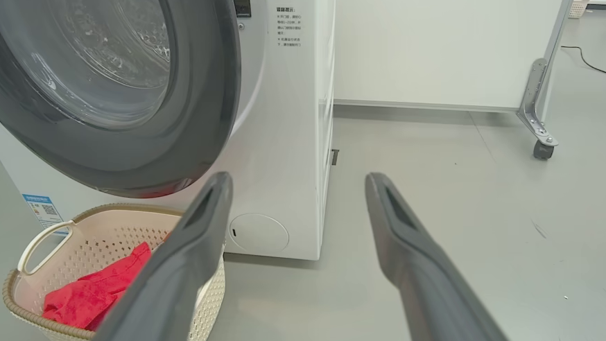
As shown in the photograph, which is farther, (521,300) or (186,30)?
(521,300)

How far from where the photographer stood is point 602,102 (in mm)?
1242

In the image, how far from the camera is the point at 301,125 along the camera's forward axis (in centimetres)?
47.4

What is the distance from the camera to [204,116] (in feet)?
1.34

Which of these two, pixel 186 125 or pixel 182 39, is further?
pixel 186 125

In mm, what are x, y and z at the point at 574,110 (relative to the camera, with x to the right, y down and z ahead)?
(933, -207, 1195)

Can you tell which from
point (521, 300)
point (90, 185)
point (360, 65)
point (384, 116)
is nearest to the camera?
point (90, 185)

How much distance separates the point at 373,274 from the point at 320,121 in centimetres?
32.1

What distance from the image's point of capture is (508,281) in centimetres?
63.1

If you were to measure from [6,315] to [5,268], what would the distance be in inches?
5.15

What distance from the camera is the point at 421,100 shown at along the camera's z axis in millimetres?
1062

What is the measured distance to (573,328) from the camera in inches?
21.74

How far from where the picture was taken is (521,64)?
3.143ft

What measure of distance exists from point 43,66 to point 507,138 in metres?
1.15

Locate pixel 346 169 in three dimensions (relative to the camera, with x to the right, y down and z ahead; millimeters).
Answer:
(115, -5, 928)

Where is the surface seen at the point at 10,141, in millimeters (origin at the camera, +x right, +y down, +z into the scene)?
(-500, -51, 547)

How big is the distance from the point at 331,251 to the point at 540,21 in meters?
0.80

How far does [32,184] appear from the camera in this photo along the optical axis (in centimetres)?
59.9

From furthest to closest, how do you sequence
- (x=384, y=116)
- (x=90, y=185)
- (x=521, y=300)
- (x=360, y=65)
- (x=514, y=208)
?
(x=384, y=116) > (x=360, y=65) > (x=514, y=208) > (x=521, y=300) > (x=90, y=185)

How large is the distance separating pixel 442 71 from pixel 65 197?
989 mm

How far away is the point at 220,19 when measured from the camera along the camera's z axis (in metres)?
0.34

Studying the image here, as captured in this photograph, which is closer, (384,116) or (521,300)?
(521,300)

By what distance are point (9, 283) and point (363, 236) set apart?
0.61 meters
